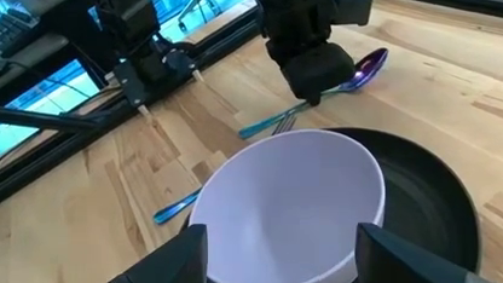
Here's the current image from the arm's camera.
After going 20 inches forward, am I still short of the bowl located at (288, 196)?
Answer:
nope
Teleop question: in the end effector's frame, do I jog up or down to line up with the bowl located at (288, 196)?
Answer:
down
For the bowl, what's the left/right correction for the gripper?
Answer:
right: 1.0 inches
